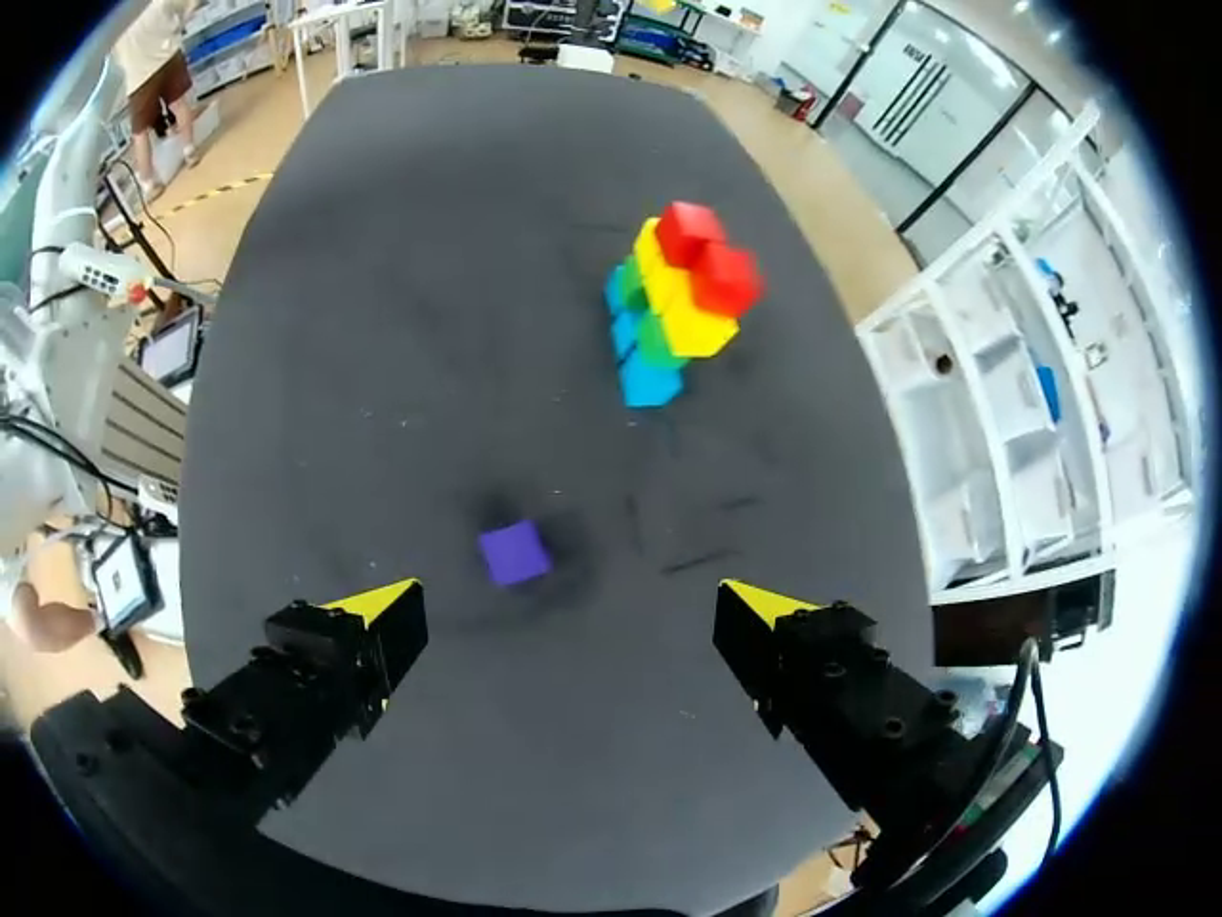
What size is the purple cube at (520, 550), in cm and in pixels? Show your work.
Real span: about 3.1 cm
Opposite edges: (487, 562), (541, 544)
Span in the image = sqrt((541 - 487)^2 + (562 - 544)^2) = 57 px
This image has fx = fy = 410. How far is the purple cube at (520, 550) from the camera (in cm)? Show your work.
Distance = focal length * real span / span in the image = 410 * 3.1 / 57 = 22.3 cm
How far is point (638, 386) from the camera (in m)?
0.27
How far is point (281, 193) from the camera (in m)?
0.28
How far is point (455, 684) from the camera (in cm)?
20.1
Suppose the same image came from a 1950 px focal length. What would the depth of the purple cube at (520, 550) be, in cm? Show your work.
Distance = focal length * real span / span in the image = 1950 * 3.1 / 57 = 106.1 cm
